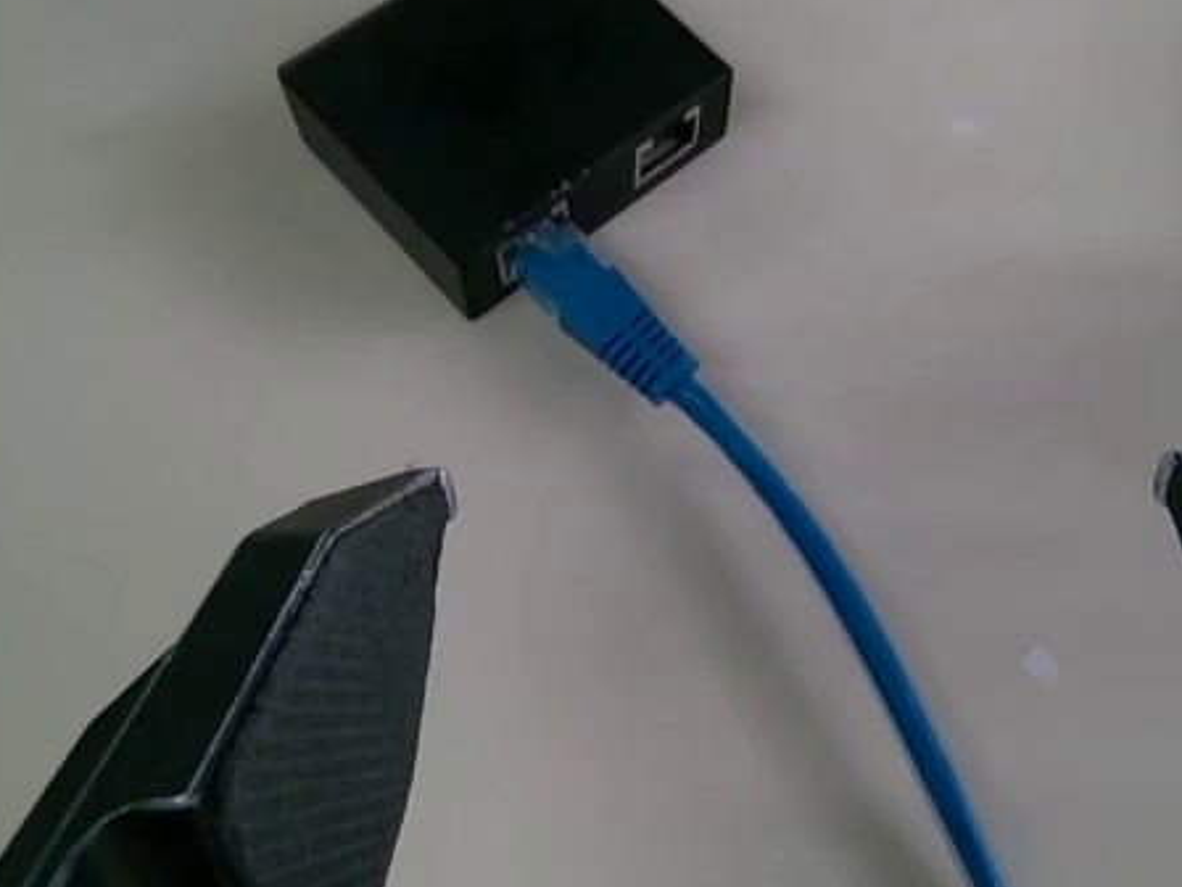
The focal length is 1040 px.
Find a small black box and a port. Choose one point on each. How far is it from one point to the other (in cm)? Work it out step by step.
Small black box: pixel (523, 88), depth: about 18.8 cm
Port: pixel (671, 146), depth: about 19.9 cm
Difference in the image plane: about 2.7 cm
Depth difference = 19.9 - 18.8 = 1.1 cm
Total distance = sqrt(difference in the image plane^2 + depth difference^2) = sqrt(2.7^2 + 1.1^2) = 2.9 cm
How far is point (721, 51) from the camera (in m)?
0.22
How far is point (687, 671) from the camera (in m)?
0.17
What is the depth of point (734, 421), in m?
0.18
